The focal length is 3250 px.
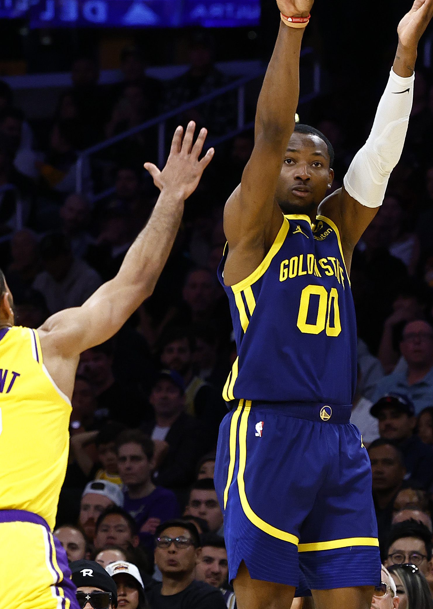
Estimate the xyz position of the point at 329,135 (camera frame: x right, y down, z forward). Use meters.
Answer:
(0.95, -1.42, 27.30)

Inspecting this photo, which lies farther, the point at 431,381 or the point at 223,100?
the point at 223,100

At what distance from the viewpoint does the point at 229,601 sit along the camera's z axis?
1754 cm

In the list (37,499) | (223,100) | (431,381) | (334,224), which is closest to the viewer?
(37,499)

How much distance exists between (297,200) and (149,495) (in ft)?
33.3

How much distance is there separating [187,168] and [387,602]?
4.08 m

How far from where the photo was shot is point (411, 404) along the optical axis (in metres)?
21.1

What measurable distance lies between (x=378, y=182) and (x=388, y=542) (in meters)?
6.45

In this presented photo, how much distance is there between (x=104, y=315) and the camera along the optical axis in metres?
9.95

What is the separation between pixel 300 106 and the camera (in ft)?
94.2

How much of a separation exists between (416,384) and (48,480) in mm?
12667

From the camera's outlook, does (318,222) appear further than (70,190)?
No

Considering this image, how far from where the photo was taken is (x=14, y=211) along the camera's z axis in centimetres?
2983

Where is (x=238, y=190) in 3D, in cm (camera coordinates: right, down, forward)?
(7, -37, 1071)

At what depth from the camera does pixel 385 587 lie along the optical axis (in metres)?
14.4

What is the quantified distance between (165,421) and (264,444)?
12563mm

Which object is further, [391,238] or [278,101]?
[391,238]

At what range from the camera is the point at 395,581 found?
50.5ft

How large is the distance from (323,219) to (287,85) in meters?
0.98

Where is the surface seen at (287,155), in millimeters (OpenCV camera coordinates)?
(244, -508, 11133)

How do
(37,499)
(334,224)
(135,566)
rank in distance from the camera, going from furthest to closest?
1. (135,566)
2. (334,224)
3. (37,499)

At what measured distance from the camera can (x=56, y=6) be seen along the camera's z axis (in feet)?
108

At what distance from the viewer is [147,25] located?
32.7 metres
